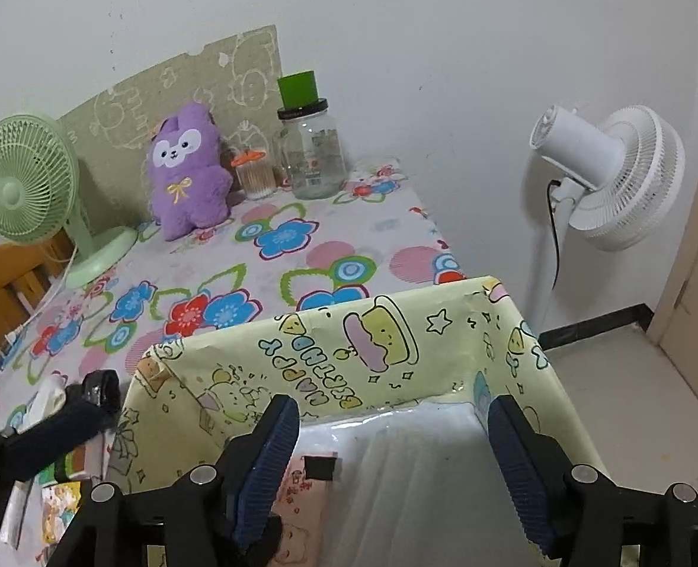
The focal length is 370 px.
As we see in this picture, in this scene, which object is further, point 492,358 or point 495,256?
point 495,256

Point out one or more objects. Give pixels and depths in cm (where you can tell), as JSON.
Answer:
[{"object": "green desk fan", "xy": [34, 182]}, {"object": "yellow cartoon-print box", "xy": [336, 340], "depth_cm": 18.0}, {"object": "jar", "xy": [313, 145], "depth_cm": 48.4}, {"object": "table", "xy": [325, 252], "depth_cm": 40.4}, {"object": "purple plush toy", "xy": [188, 173], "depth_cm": 50.5}, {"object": "pink tissue pack", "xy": [299, 520], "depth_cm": 16.5}]

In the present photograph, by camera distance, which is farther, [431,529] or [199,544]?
[431,529]

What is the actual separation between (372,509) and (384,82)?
0.616m

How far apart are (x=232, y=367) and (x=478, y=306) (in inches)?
5.17

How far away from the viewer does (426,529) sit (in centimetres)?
15.3

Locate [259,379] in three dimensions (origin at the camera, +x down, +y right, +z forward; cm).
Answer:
(5.1, -4.9, 18.8)

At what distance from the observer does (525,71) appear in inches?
21.54

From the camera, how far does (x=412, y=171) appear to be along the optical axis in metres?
0.666

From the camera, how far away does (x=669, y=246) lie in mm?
794

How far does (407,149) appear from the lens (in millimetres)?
640

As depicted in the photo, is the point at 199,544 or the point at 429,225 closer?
the point at 199,544

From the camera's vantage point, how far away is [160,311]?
0.385 m

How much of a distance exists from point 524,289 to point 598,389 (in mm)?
455

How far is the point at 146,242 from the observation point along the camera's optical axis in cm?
56.8

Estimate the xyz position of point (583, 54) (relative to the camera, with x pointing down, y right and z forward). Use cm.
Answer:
(-47.7, 44.6, 51.2)

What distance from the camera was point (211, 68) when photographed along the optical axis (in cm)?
51.6

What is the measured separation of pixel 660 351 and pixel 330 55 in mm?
1359
